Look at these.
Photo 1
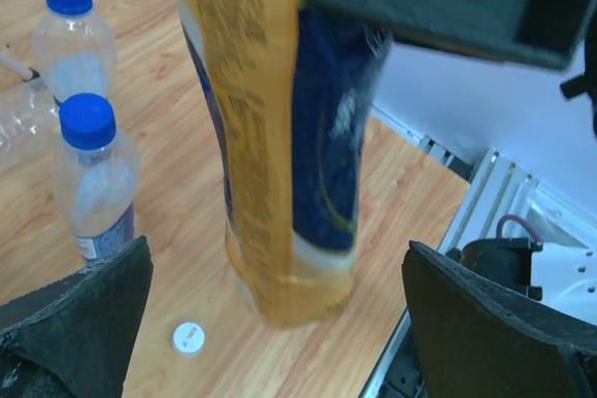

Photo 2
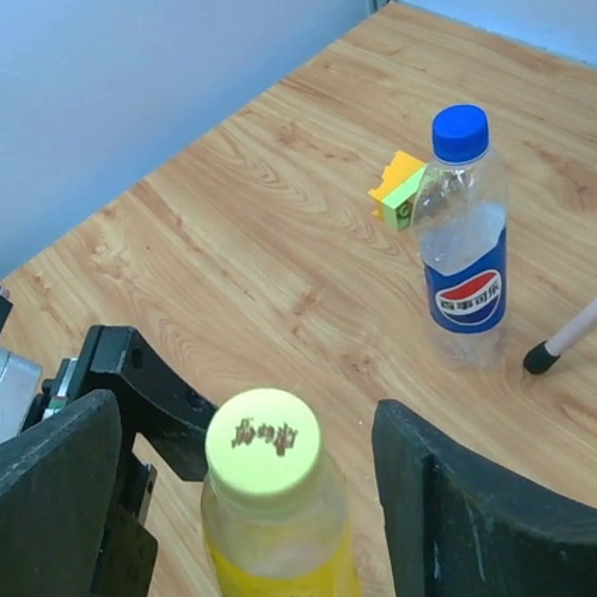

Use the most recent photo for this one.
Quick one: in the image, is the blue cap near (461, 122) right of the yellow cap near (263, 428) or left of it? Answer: right
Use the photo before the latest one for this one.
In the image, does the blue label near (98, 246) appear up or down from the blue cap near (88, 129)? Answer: down
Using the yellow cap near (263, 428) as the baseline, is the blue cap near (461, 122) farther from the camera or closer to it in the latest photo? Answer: farther
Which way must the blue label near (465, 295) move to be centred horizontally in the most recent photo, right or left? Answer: left
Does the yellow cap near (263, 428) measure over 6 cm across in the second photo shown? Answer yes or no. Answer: No.
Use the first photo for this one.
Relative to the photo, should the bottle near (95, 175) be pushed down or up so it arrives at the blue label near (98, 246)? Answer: down
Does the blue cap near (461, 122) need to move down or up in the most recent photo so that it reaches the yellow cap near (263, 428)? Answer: down
